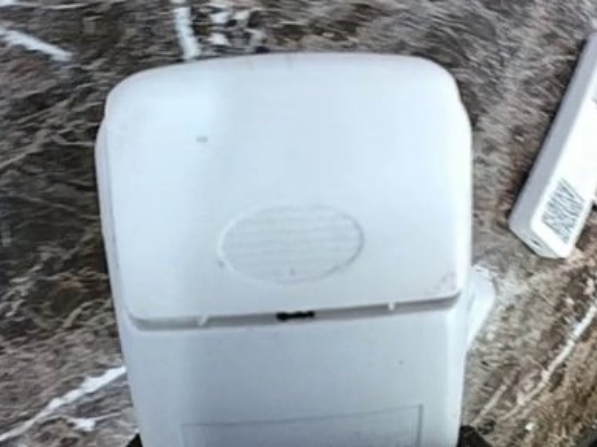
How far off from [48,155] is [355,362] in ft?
0.578

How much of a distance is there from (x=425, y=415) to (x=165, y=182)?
54 millimetres

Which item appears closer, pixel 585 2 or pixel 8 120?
pixel 8 120

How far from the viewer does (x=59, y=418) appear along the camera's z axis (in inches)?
8.15

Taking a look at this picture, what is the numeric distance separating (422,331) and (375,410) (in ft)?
0.049

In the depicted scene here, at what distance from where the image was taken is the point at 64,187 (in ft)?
0.679

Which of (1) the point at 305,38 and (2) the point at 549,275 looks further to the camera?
(2) the point at 549,275

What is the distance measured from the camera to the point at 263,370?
77mm

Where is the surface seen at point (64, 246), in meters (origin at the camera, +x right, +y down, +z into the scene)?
(-0.097, 0.011, 0.207)

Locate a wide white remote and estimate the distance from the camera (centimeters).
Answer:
(285,300), 7.4 centimeters

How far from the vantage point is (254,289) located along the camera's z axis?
0.074m

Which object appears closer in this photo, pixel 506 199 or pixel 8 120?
pixel 8 120

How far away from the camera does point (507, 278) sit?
0.275 metres

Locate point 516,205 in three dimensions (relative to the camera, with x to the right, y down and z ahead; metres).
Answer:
(0.117, -0.008, 0.269)

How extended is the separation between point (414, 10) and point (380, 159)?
8.53 inches

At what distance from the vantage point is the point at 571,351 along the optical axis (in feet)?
0.960

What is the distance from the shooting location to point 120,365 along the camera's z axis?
21.5 cm

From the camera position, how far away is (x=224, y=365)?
0.076 meters
